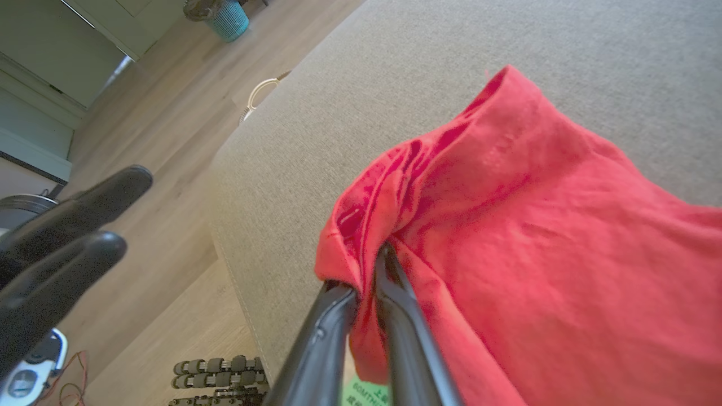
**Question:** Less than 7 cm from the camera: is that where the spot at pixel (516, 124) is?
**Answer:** no

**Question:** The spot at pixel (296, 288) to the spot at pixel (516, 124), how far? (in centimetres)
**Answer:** Roughly 16.7 cm in a straight line.

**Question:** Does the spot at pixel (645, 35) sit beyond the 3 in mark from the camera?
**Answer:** yes

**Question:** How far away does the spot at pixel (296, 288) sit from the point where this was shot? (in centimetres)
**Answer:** The camera is 20.0 cm from the spot at pixel (296, 288).

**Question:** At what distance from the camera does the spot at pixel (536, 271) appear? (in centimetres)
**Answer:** The depth is 11.7 cm.

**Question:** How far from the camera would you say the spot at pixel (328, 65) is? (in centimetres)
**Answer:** 29.2 cm from the camera.

